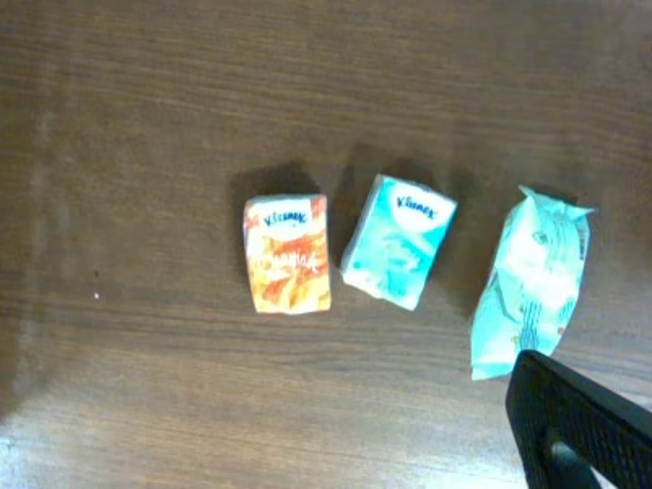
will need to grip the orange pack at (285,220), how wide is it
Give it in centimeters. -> 5.2 cm
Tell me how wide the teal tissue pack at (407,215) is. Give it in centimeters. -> 5.2 cm
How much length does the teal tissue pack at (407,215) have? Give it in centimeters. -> 7.8 cm
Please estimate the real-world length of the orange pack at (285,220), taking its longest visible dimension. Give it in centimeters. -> 7.8 cm
